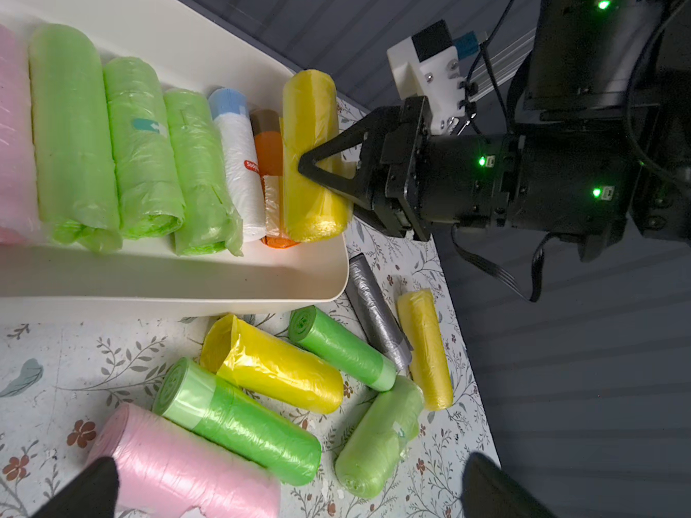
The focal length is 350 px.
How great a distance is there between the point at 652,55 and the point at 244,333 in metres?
0.276

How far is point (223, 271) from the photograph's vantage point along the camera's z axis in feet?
1.054

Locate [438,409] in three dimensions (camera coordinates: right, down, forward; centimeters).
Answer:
(12.1, 19.4, 49.5)

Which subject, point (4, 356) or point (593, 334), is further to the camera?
point (593, 334)

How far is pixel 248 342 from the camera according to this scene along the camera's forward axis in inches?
10.67

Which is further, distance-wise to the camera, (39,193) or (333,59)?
(333,59)

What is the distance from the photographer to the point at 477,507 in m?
0.092

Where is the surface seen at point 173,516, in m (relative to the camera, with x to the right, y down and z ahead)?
(-0.108, 0.152, 0.196)

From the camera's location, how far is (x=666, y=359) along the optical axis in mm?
585

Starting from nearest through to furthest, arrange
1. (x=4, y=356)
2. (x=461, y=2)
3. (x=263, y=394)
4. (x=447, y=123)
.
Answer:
(x=4, y=356) < (x=447, y=123) < (x=263, y=394) < (x=461, y=2)

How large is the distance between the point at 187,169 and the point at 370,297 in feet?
0.862

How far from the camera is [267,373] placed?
281 mm

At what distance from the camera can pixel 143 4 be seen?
0.278 meters

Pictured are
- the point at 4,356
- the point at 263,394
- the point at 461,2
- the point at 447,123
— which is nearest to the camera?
the point at 4,356

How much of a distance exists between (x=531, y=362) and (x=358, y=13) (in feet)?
2.040

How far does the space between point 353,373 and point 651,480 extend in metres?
0.506

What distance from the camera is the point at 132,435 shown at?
18.5cm

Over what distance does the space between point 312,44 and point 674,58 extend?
49.7 cm

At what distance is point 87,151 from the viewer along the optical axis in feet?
0.693

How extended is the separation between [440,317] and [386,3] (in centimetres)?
48.4

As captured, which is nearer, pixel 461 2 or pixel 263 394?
pixel 263 394

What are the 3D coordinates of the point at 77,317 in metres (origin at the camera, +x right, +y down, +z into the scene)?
(-0.173, 0.036, 0.198)

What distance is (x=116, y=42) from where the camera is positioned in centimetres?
29.4
